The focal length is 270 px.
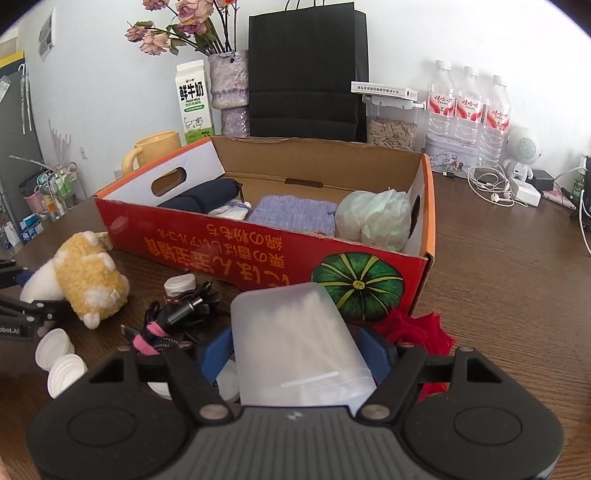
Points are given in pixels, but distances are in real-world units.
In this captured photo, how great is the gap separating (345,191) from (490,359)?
28.0cm

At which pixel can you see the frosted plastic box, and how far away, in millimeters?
(296, 340), 120 millimeters

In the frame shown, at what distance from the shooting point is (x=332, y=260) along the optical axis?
16.1 cm

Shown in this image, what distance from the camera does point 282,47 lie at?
44.1cm

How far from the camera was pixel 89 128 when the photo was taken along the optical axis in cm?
102.8

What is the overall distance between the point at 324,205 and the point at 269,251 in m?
0.16

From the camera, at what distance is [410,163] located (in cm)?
30.7

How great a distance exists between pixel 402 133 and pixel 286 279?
1.392 ft

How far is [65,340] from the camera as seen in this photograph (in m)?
0.16

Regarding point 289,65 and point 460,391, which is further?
point 289,65

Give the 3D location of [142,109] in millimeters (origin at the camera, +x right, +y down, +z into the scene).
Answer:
(-601, -614, 817)

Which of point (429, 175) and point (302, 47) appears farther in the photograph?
point (302, 47)

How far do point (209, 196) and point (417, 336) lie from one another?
0.25m

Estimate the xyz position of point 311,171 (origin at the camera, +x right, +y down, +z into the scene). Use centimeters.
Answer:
(2.2, -13.5, 37.3)

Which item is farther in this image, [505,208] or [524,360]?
[505,208]

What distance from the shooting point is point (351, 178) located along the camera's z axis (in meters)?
0.35

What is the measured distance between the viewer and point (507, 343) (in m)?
0.17

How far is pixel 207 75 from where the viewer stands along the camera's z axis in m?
0.54
